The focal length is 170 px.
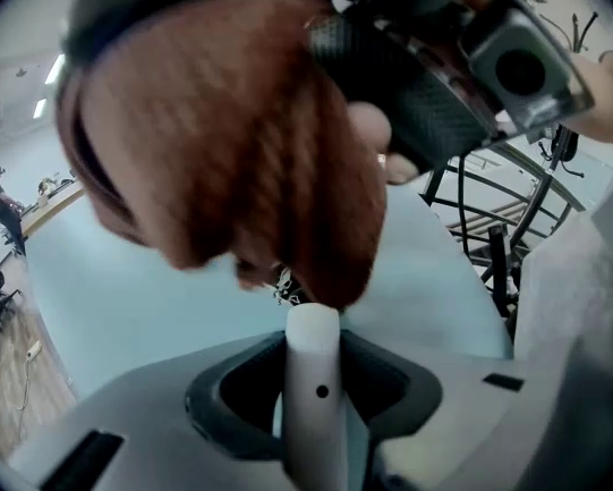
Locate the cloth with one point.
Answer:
[233, 146]

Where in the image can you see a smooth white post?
(314, 418)

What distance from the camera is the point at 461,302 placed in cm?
12.7

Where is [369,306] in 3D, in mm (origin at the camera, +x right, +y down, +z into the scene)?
(51, 50, 130)

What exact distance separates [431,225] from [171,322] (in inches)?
13.68

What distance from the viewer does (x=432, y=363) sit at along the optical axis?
0.090 metres

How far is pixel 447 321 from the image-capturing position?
0.375ft

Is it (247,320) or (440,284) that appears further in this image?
(440,284)

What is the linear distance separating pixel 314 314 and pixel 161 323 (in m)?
0.129

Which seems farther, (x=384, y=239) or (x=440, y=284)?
(x=384, y=239)

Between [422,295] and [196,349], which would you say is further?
[422,295]

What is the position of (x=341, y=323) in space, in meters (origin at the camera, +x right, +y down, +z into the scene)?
(0.026, 0.058, 0.119)

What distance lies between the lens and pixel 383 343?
10.6cm

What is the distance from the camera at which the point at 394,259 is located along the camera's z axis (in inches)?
6.85

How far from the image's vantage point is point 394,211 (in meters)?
0.265

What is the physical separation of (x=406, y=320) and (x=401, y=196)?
288 mm

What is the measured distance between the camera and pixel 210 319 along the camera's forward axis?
117 millimetres

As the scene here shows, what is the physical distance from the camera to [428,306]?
127mm
